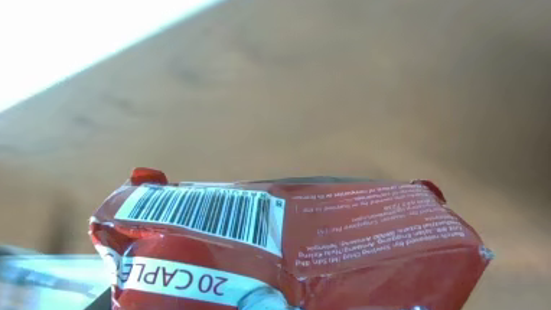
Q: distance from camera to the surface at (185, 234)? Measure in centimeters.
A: Maybe 7.7 cm.
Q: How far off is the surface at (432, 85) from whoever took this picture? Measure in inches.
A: 13.6 in from the camera.
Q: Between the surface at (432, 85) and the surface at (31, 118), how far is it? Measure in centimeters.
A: Close to 64.1 cm.
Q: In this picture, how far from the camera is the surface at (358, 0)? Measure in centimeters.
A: The camera is 42.0 cm from the surface at (358, 0).
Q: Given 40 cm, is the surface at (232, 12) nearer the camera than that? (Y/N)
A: N
